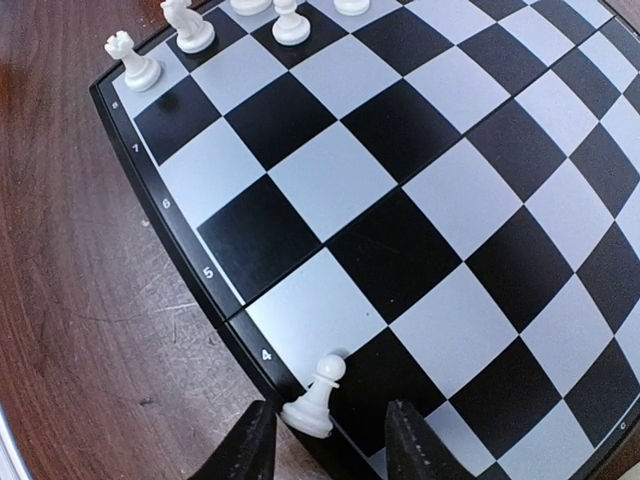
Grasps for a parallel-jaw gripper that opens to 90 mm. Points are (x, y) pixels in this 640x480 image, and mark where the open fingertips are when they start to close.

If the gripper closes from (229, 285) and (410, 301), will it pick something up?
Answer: No

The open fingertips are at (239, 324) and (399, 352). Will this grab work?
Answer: No

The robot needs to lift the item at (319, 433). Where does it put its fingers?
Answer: [[252, 401], [372, 400]]

